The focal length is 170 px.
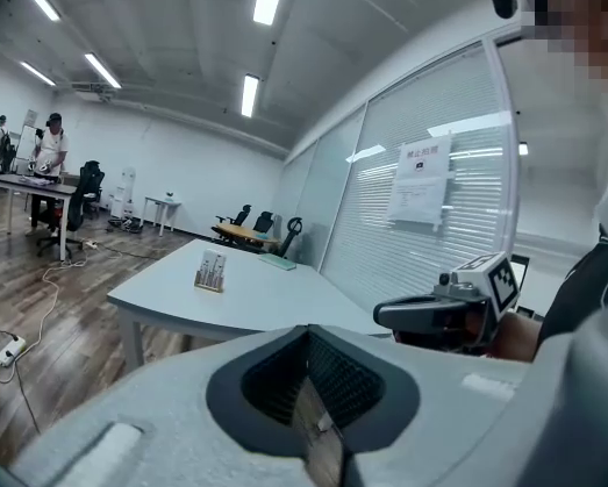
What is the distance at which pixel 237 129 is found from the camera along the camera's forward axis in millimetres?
3792

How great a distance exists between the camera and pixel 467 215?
0.55 m

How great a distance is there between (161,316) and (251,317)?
27.8 centimetres

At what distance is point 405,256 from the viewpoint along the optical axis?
80.4 centimetres

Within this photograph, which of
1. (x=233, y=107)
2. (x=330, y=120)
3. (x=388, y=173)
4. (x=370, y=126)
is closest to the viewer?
(x=388, y=173)

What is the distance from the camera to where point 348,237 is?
1.27m

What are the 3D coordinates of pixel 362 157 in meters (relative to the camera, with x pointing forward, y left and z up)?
(1.325, -0.481, 0.719)

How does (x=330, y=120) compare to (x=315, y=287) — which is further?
(x=330, y=120)

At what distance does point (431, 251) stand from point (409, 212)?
0.803ft

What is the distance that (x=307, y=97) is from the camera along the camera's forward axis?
3059 mm

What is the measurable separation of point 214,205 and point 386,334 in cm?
475.0

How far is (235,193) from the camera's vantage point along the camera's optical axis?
4.47 meters

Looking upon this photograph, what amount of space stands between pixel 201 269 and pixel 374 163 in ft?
4.15

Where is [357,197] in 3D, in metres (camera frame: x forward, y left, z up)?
(1.274, -0.406, 0.356)

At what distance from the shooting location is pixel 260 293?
30.05 inches

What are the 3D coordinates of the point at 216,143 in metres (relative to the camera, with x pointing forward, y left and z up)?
(4.062, 2.354, 2.669)

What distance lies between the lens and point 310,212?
2056 millimetres

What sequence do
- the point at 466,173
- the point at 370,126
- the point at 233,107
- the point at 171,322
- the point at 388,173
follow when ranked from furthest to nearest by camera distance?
the point at 233,107
the point at 370,126
the point at 388,173
the point at 466,173
the point at 171,322

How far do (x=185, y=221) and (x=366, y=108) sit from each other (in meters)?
4.63

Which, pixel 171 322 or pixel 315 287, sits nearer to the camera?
pixel 171 322

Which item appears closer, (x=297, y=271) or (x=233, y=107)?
(x=297, y=271)

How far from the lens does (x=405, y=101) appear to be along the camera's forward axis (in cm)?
94.9

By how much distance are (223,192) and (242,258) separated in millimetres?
3868
